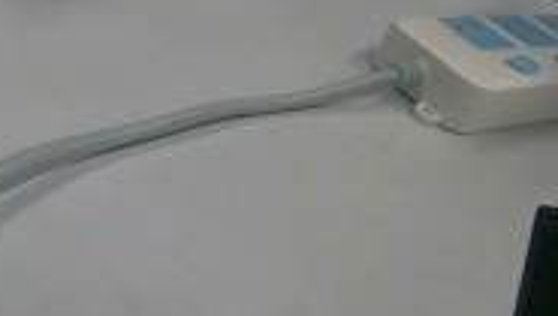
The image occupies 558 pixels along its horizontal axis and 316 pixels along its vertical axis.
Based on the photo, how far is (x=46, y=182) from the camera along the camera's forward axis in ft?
0.746

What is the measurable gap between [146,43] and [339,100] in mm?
101

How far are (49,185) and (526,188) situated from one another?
224mm

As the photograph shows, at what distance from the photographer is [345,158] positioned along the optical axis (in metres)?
0.306

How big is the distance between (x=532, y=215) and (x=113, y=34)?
213 mm

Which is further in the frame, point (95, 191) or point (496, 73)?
point (496, 73)

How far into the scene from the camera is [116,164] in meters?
0.248

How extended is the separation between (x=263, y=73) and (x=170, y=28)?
0.056 metres

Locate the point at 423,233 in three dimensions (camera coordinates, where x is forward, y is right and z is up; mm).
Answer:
(281, 56, -31)

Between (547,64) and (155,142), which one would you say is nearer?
(155,142)

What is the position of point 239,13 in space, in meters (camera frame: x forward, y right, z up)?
(0.391, -0.024, 0.084)

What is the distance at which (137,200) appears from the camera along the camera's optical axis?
0.237 meters

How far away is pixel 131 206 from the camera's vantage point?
0.766ft

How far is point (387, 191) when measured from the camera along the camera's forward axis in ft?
0.970

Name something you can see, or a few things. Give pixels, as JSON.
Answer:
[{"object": "cable", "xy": [131, 139]}]

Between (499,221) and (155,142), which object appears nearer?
(155,142)

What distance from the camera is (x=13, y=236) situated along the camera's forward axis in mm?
203

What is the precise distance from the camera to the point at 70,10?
0.330 m
